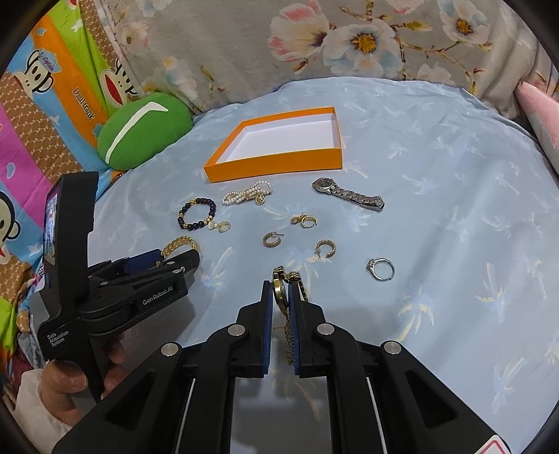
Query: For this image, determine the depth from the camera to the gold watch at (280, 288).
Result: Looks like 11.6 centimetres.
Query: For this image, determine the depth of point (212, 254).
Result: Looks like 22.5 centimetres.
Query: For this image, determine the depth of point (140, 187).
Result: Looks like 42.4 centimetres.
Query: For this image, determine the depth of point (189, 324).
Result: Looks like 17.2 centimetres.
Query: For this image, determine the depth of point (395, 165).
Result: Looks like 25.9 centimetres.
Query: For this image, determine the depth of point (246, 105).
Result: Looks like 54.6 centimetres.
